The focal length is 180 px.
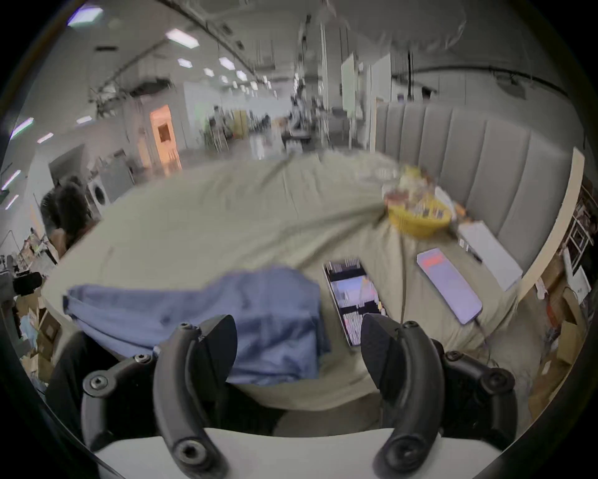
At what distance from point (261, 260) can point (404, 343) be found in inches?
11.94

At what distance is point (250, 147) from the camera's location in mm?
4396

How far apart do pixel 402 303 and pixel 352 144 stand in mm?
4324

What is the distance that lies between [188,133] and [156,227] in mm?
7108

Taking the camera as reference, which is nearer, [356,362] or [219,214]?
[356,362]

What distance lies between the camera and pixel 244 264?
33.2cm

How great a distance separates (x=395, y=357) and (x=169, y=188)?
109.9 cm

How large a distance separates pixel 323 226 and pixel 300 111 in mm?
4209

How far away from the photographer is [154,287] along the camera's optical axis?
284 mm

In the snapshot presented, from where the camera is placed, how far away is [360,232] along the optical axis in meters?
0.389

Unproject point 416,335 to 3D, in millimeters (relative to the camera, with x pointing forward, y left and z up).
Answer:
(61, -53, -43)

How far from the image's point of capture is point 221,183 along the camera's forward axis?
69.9cm

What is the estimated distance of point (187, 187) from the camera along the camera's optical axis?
2.401ft

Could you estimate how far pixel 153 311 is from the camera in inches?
8.75

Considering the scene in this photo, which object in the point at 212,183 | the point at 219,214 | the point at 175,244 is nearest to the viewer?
the point at 175,244

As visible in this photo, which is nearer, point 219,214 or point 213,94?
point 219,214

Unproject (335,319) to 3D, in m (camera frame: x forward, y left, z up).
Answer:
(0.239, -0.054, -0.116)

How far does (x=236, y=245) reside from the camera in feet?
1.228

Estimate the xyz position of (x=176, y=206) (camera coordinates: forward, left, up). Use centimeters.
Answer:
(56.8, 47.4, 12.7)

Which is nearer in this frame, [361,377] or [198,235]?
[361,377]

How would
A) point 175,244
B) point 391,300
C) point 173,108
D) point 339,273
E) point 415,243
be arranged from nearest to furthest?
point 391,300, point 339,273, point 415,243, point 175,244, point 173,108

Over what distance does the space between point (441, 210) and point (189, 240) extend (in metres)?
0.654

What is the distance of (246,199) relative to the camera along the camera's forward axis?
1.801ft
